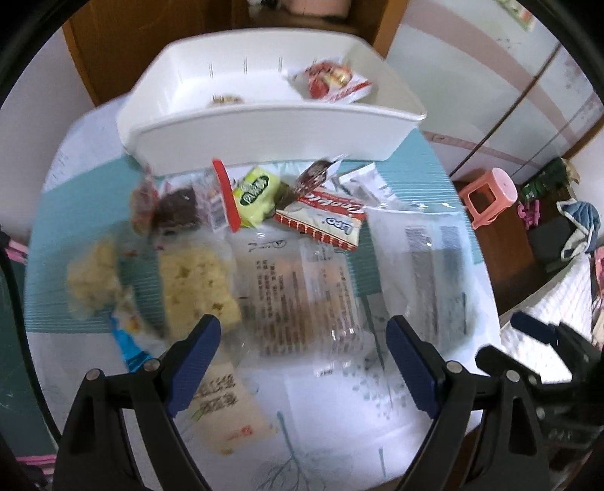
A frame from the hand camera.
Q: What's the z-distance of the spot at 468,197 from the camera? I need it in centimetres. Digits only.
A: 104
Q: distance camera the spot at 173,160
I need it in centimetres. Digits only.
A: 19
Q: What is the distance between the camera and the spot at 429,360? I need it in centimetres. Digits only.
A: 7
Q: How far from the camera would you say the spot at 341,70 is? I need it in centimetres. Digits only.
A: 24
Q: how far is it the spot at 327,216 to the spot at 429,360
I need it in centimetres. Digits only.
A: 12
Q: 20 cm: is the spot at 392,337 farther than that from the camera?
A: no
